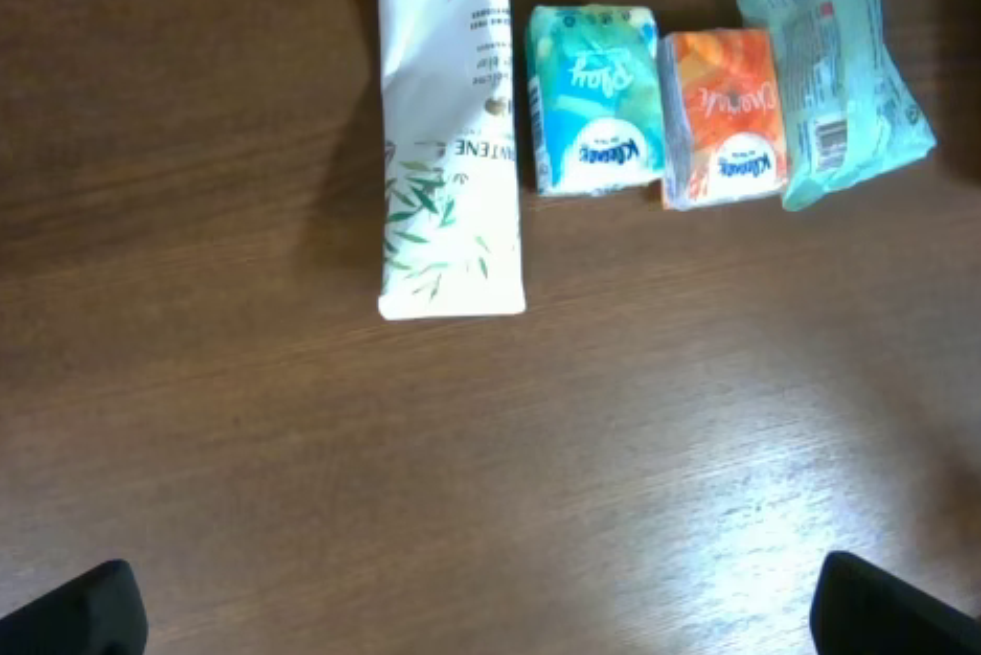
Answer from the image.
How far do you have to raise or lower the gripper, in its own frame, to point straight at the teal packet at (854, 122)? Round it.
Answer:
It's 3 cm up in the gripper's frame.
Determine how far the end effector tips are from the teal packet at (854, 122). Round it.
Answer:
The teal packet at (854, 122) is 30 cm away.
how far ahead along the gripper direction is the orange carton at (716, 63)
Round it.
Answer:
That'd be 25 cm.
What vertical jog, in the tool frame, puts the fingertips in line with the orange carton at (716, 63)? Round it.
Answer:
It's 6 cm up.
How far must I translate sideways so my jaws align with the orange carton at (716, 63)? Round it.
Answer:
Close to 10 cm right.
